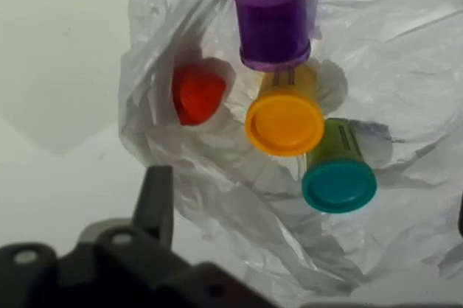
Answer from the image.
Query: Please say whether the bag located at (462, 21) appears left or right of the orange-yellow lid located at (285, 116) in the photo.
Result: right
Query: Is the orange-yellow lid small enough across to fit between gripper fingers set to 1.1 inches? Reply YES or NO.
Result: NO
Query: If someone slid the orange-yellow lid over to the bag located at (462, 21), would it travel up or down in the frame?
Result: up
